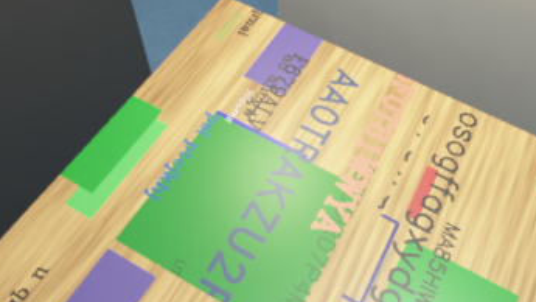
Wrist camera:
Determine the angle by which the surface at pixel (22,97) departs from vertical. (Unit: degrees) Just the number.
0
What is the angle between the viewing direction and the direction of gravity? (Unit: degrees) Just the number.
30
